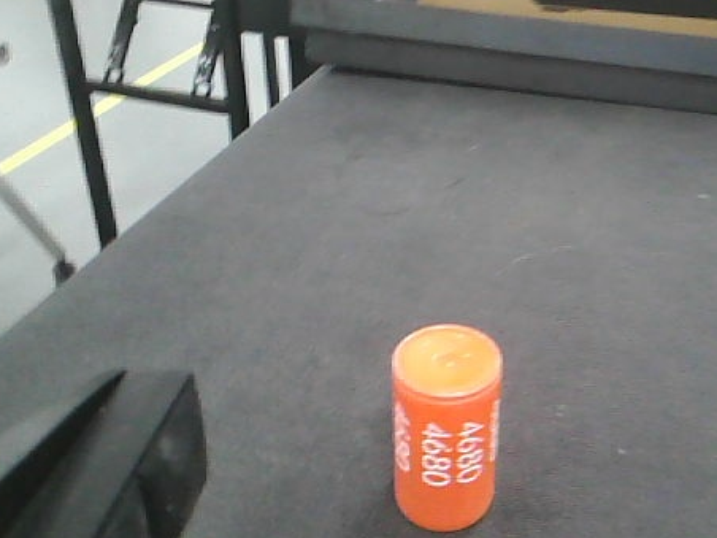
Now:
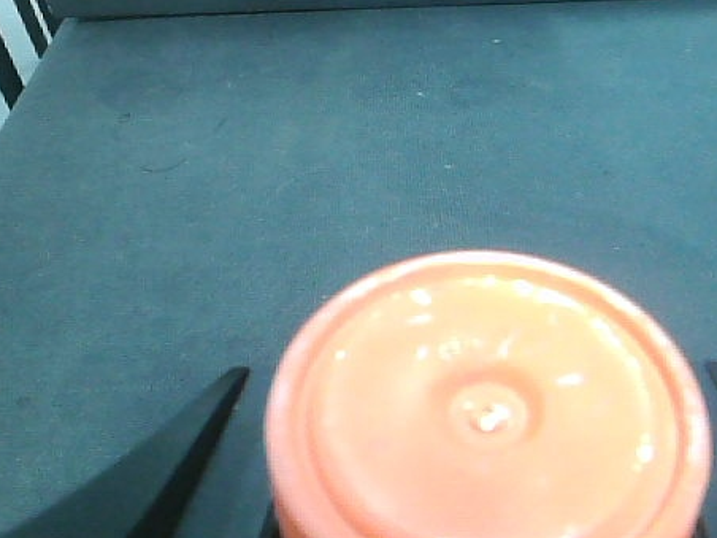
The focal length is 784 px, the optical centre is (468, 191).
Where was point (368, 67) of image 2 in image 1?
[637, 160]
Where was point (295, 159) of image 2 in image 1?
[539, 235]
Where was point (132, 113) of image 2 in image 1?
[362, 157]
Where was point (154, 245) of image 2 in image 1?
[354, 289]
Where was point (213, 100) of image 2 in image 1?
[452, 161]
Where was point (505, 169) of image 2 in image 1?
out of view
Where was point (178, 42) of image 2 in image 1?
[425, 104]
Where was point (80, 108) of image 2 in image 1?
[309, 144]
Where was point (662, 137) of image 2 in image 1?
out of view
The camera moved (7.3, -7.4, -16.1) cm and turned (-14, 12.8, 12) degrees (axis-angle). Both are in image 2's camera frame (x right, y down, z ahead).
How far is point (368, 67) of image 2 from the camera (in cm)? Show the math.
Match in image 1: (637, 160)
Lens distortion: small
With the camera's turn undone = (637, 160) rotated by (14, -12.8, -12) degrees = (432, -52)
Parallax in y = -52 − 67 = -119 px
Pixels from centre = -52 − 191 = -243 px
Depth = (focal length × move down − pixels from centre × move ahead) ÷ parallax = (784 × (-7.4) − (-243) × (-16.1)) ÷ (-119) = (-5801.6 − 3912.3) ÷ (-119) = -9713.9 ÷ (-119) = 81.6 cm
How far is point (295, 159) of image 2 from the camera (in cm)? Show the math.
Match in image 1: (539, 235)
Lens distortion: small
With the camera's turn undone = (539, 235) rotated by (14, -12.8, -12) degrees = (350, 45)
Parallax in y = 45 − 159 = -114 px
Pixels from centre = 45 − 191 = -146 px
Depth = (focal length × move down − pixels from centre × move ahead) ÷ parallax = (784 × (-7.4) − (-146) × (-16.1)) ÷ (-114) = (-5801.6 − 2350.6) ÷ (-114) = -8152.2 ÷ (-114) = 71.5 cm
